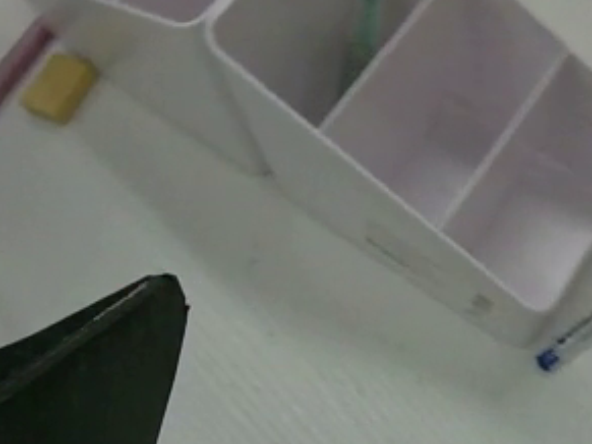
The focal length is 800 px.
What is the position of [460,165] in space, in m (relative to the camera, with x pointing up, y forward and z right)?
(0.027, 0.382, 0.080)

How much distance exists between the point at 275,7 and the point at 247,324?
147 mm

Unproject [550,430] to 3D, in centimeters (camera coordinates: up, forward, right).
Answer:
(-9.0, 33.6, 10.9)

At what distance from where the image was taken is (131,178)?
1.340 feet

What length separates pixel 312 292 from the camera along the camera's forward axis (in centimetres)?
37.4

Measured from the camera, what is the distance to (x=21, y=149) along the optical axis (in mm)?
423

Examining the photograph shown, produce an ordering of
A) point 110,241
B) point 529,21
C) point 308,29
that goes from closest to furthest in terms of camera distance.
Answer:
1. point 529,21
2. point 308,29
3. point 110,241

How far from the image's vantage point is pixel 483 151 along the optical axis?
38.3 centimetres

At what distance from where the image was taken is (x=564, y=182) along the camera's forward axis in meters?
0.369

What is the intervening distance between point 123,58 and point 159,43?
0.060 metres

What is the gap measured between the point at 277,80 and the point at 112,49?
83 mm

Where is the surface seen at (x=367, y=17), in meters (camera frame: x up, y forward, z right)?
(0.086, 0.333, 0.030)

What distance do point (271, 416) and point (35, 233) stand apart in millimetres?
146

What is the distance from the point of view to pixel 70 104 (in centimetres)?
42.1

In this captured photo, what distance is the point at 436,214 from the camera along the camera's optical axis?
1.229 ft

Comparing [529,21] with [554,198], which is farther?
[554,198]

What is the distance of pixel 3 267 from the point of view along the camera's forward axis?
401mm

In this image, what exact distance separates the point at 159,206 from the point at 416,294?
13.1 centimetres

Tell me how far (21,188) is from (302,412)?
179 mm

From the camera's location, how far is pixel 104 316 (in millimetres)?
125

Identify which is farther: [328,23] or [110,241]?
[110,241]

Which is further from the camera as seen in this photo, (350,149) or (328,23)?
(328,23)

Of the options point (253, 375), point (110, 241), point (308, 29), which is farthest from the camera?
point (110, 241)
